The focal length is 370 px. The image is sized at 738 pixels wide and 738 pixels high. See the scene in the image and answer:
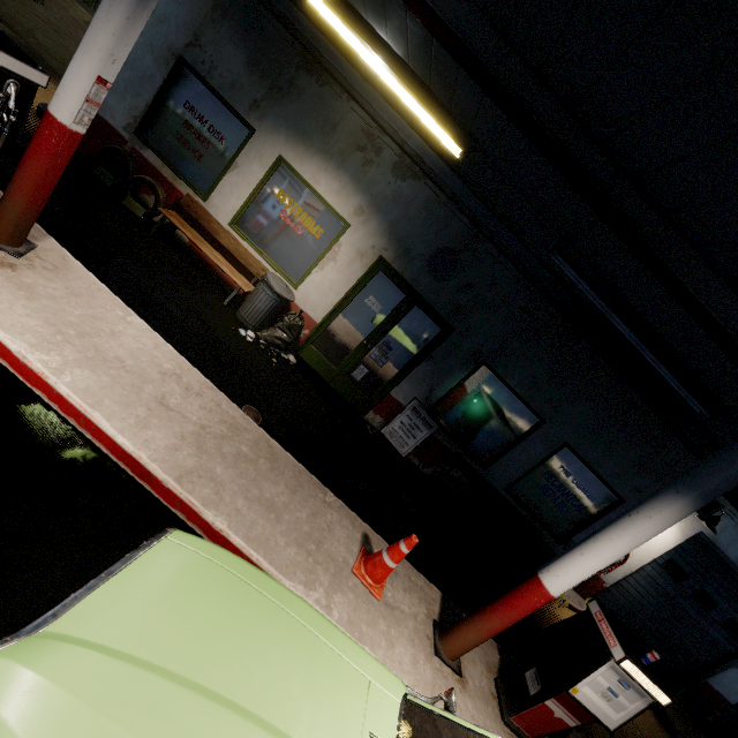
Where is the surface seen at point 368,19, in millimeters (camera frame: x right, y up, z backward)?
(-6, 3809, -4016)

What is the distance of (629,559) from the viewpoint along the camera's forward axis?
857cm

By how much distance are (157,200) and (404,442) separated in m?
6.28

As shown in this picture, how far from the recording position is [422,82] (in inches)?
165

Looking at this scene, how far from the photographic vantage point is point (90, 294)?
4.03m

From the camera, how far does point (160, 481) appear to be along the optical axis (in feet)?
10.1

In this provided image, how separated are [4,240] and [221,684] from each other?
14.3 feet

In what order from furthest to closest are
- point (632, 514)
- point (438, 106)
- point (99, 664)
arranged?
point (438, 106), point (632, 514), point (99, 664)

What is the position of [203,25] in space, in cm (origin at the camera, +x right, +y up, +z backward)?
(-277, 573, -617)

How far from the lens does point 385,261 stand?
22.1 feet

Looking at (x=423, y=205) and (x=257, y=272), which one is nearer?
(x=423, y=205)

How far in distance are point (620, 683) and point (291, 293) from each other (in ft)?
22.0

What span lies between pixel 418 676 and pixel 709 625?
9993 mm

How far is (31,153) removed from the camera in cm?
329

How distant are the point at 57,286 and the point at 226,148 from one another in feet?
14.2

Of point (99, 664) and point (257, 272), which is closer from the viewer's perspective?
point (99, 664)

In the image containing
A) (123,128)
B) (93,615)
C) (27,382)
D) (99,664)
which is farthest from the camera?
(123,128)

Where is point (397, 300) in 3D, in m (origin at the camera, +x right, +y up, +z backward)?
(0.53, 1.30, -6.98)

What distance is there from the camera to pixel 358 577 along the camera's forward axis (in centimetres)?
386

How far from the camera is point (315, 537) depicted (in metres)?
3.85

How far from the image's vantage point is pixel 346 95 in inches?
242

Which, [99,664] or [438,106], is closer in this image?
[99,664]

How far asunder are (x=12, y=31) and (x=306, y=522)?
13626 mm
